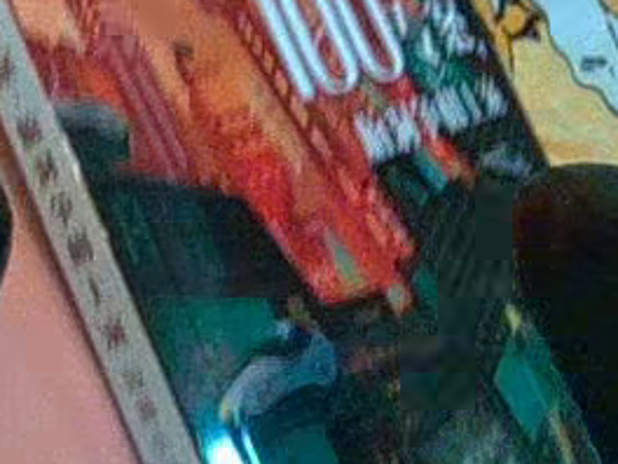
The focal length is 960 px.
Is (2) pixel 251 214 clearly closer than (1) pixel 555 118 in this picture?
Yes

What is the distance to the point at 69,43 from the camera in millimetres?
134

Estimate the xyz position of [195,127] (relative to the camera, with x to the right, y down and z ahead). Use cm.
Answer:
(-1.8, -1.6, 14.8)

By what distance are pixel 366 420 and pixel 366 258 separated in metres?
0.029

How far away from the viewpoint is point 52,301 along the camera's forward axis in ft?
0.430

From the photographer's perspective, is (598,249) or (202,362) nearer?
(598,249)

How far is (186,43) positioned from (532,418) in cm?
9.6

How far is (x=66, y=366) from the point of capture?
5.05 inches

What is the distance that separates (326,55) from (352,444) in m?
0.073

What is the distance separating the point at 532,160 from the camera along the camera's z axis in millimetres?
230

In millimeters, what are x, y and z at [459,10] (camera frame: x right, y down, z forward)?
(36, -54, 233)

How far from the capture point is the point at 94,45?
0.138 meters

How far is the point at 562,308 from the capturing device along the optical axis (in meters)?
0.101

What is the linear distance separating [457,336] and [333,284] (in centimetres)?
3.3

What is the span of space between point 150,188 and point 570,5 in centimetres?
63.2

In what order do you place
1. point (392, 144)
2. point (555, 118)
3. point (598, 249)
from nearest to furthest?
1. point (598, 249)
2. point (392, 144)
3. point (555, 118)

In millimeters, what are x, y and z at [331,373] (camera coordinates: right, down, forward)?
(3, 21, 152)

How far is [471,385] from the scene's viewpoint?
17.9 cm

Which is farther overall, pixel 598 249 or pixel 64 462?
pixel 64 462

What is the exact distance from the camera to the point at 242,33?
0.538ft

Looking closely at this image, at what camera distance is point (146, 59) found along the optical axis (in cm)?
14.5

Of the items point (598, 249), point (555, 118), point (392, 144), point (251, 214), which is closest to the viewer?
point (598, 249)
